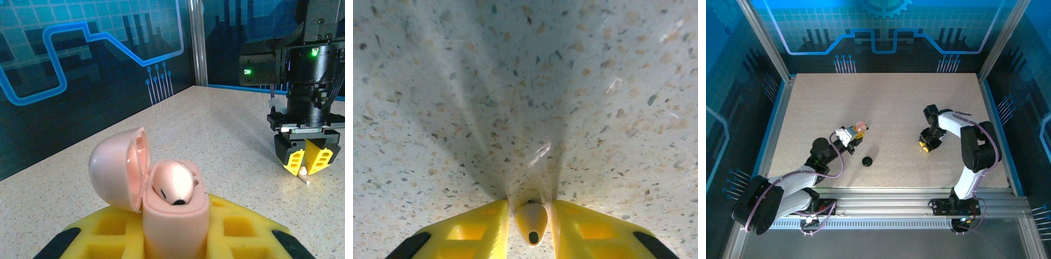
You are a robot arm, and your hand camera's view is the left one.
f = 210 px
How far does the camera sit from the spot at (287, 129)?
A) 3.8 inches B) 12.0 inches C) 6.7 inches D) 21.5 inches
B

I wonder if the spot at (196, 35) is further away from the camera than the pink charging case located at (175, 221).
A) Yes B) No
A

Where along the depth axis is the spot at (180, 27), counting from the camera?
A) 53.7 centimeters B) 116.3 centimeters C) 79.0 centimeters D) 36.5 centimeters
C

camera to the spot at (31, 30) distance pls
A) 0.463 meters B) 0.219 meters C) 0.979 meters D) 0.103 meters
A

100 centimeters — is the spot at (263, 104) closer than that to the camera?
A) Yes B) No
A

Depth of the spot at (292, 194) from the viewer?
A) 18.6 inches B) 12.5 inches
B

